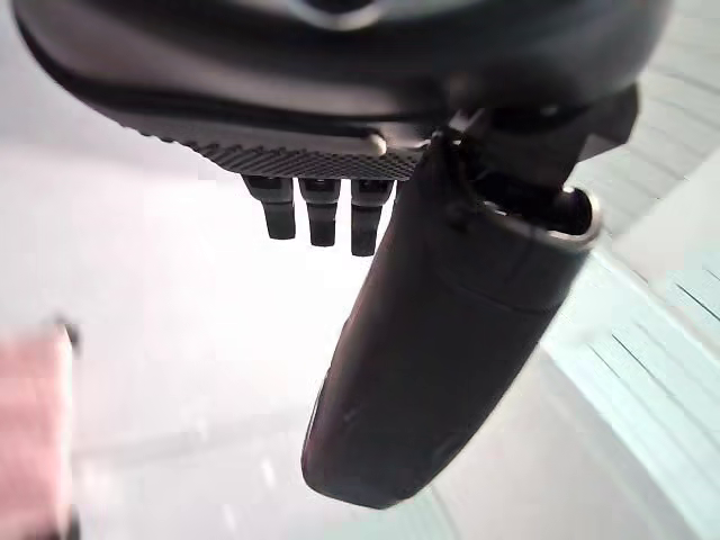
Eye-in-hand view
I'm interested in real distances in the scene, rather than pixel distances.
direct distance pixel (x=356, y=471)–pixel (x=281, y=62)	9.2 cm.
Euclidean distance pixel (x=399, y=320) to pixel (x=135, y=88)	5.6 cm.
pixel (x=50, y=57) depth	4.8 cm.
